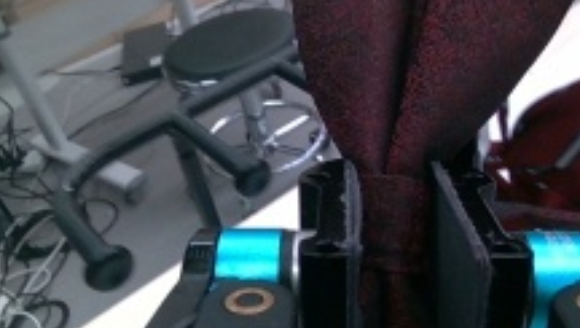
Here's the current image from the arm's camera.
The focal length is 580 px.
If I'm looking through this camera, how far away is the surface at (x=559, y=289)?

0.07 m

am i right that the surface at (x=14, y=326) is further from camera than the surface at (x=578, y=92)

yes

the surface at (x=567, y=270) vs the surface at (x=44, y=237), which is further away

the surface at (x=44, y=237)

Find the depth of the surface at (x=261, y=108).

1.46 m

Compute the depth of the surface at (x=296, y=133) in camera coordinates.

1.66 m

How far apart, point to point, are the surface at (x=296, y=133) and the surface at (x=567, y=270)?

1.60 m

Let me check the distance from the surface at (x=261, y=108) to the surface at (x=559, y=289).

1.40 m

